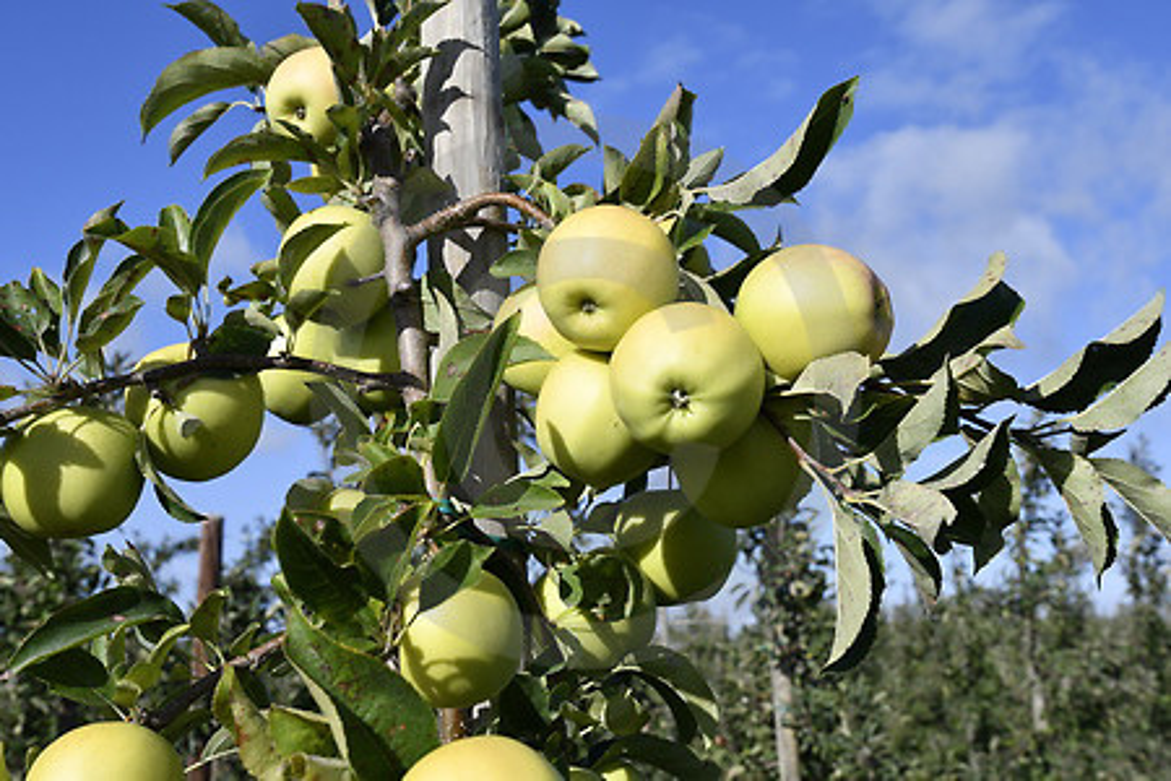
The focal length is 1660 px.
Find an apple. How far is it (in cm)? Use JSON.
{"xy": [813, 308], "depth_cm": 82.0}
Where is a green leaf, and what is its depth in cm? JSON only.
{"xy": [854, 587], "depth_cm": 78.1}
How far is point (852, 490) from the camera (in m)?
0.80
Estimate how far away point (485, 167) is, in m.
1.05
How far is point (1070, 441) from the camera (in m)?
0.86
